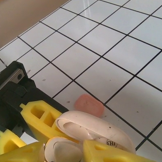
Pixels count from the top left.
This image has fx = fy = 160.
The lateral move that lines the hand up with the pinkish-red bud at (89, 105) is 5.8 centimetres right.
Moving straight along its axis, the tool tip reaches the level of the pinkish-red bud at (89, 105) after 21.1 centimetres.
